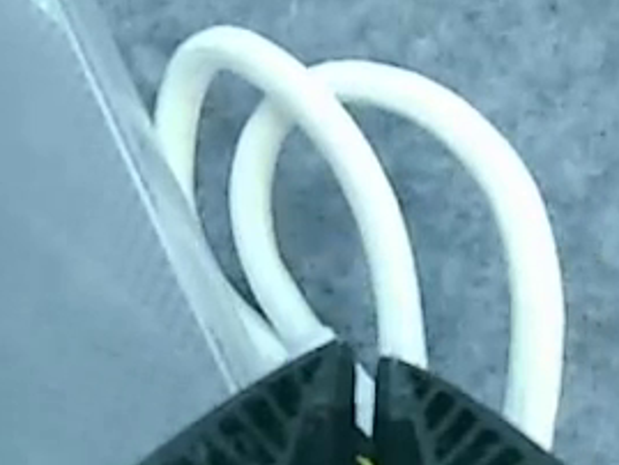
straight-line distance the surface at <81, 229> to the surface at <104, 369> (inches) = 0.7
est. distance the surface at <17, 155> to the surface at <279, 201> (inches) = 1.4
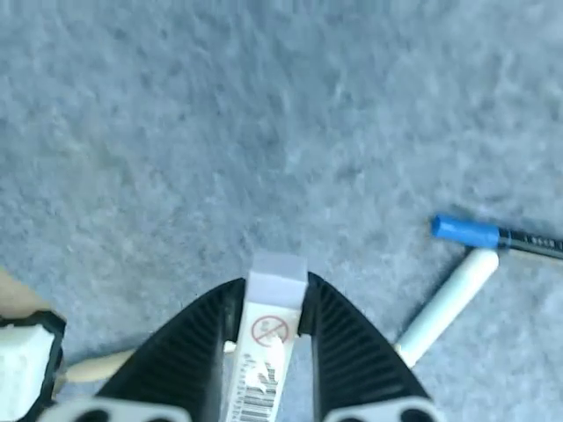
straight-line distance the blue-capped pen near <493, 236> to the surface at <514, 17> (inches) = 3.2
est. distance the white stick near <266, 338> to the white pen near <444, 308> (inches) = 3.7
